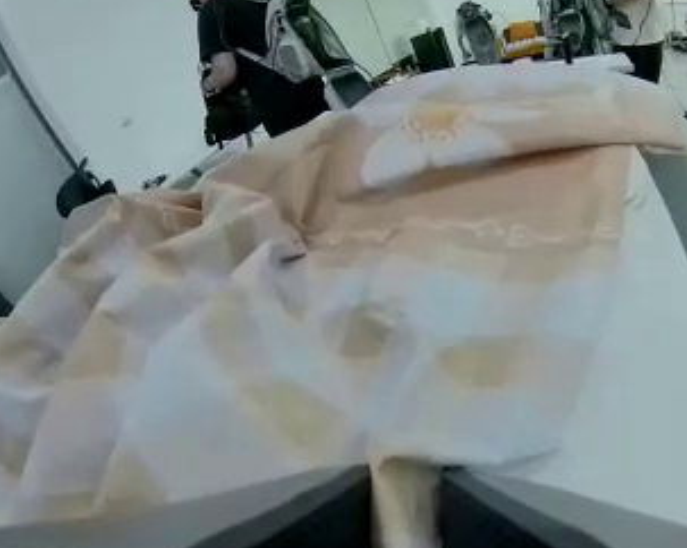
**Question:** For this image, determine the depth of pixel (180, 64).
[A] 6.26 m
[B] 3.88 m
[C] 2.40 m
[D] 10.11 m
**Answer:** [C]

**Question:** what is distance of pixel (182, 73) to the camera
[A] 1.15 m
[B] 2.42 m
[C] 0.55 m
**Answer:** [B]

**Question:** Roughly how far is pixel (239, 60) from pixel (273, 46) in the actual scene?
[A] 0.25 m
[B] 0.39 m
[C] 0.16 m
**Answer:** [C]

